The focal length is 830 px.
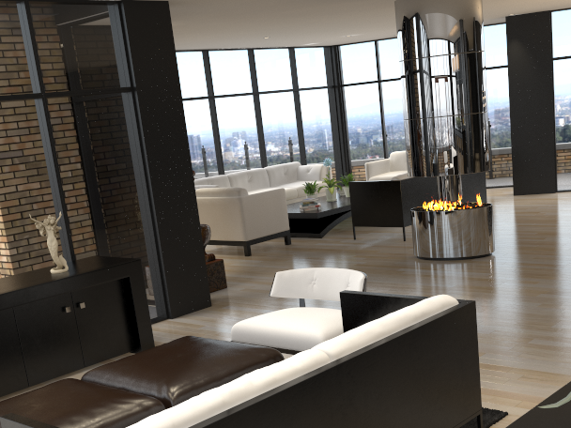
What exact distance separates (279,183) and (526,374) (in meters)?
9.17

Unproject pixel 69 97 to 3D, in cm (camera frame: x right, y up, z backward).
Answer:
(-173, 92, -691)

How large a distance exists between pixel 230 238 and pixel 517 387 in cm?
621

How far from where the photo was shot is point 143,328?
642 centimetres

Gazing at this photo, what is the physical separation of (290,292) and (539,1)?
24.0ft

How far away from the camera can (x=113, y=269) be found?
6.23 m

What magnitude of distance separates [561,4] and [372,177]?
3.78 m

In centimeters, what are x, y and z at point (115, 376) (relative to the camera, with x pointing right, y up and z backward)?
(-91, -87, -439)

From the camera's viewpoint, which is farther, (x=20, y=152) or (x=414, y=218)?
(x=414, y=218)

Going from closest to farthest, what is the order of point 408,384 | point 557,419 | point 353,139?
1. point 557,419
2. point 408,384
3. point 353,139

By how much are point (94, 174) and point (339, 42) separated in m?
8.57

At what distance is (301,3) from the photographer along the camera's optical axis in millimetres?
8702

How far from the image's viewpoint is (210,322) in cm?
722

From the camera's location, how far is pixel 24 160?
6610mm

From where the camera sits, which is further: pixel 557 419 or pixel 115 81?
pixel 115 81

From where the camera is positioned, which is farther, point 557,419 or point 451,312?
point 451,312

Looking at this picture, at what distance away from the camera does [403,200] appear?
402 inches

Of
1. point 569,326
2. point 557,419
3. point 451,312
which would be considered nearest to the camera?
point 557,419

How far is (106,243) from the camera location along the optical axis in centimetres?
714

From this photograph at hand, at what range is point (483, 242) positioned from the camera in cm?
866

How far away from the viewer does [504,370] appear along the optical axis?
200 inches

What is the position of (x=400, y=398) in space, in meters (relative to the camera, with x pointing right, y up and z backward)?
(0.49, -0.79, -3.48)

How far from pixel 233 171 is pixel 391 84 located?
350 centimetres
